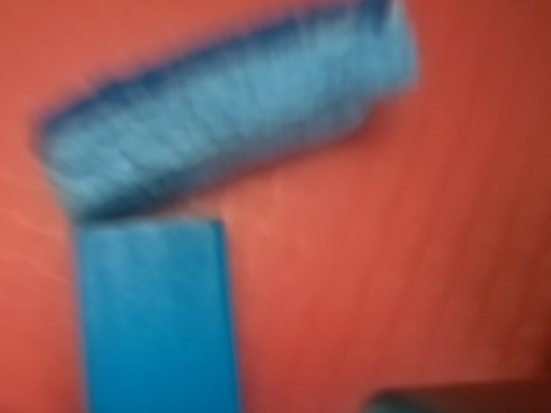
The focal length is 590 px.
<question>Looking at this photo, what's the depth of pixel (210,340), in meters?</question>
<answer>0.120 meters</answer>
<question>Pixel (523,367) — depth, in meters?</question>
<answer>0.141 meters</answer>
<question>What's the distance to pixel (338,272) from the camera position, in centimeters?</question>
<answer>13.9 centimeters</answer>
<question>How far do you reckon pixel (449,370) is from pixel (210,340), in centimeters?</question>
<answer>5.8 centimeters</answer>
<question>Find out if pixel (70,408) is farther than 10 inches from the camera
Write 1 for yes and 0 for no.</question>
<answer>0</answer>
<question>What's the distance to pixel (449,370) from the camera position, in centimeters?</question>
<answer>13.9 centimeters</answer>
